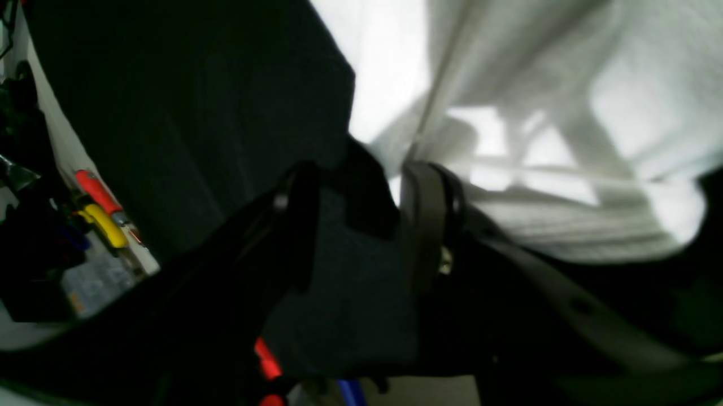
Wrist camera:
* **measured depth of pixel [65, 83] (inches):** 14.0
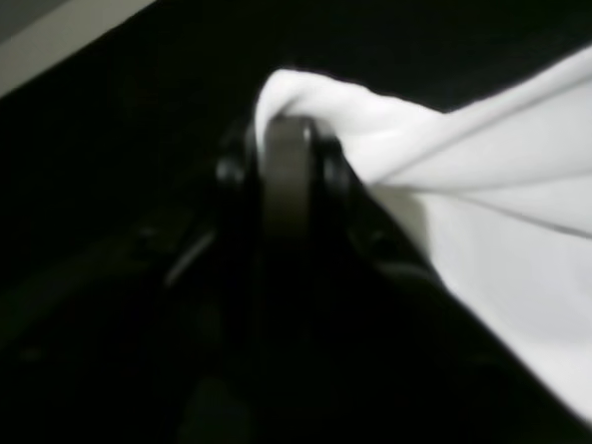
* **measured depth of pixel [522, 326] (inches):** 7.4
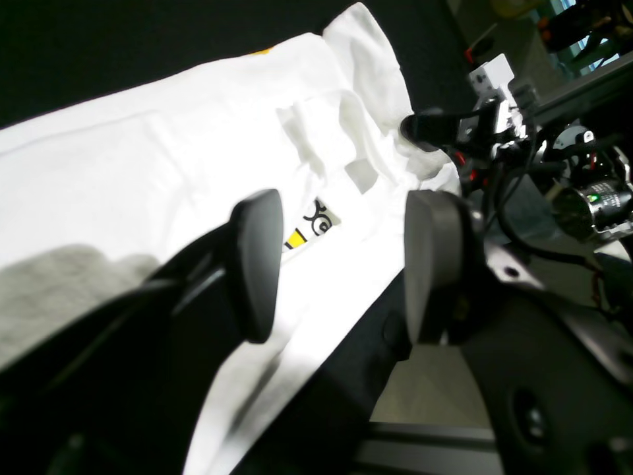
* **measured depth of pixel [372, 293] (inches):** 10.9
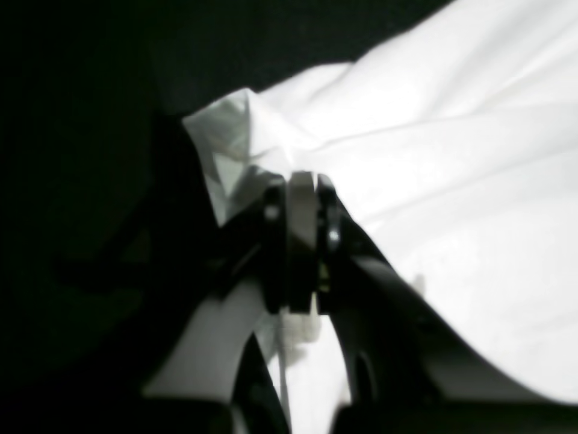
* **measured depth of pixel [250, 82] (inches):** 6.1
